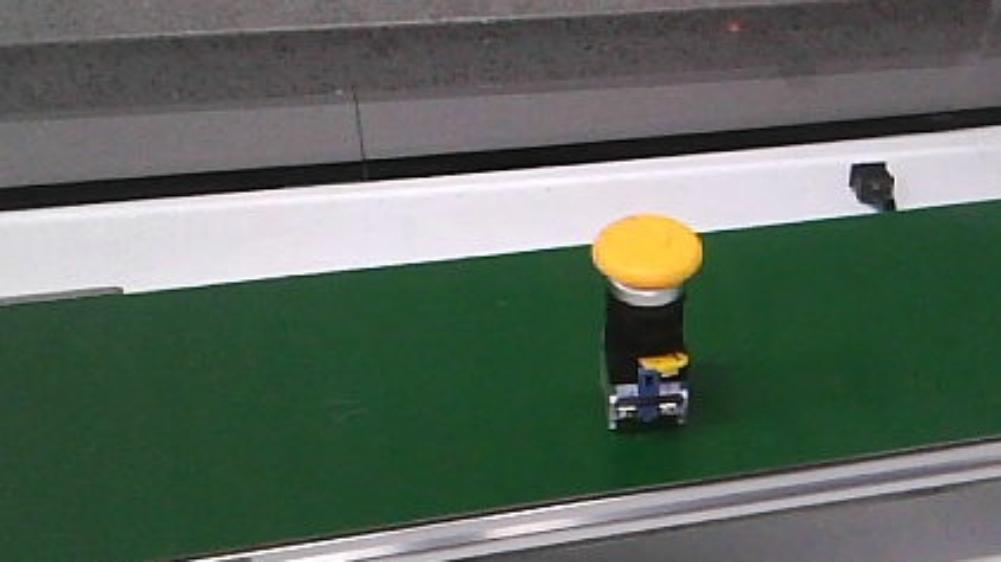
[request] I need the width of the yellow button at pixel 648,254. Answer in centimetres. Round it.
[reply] roughly 4 centimetres
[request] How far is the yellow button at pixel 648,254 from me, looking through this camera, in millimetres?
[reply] roughly 389 millimetres
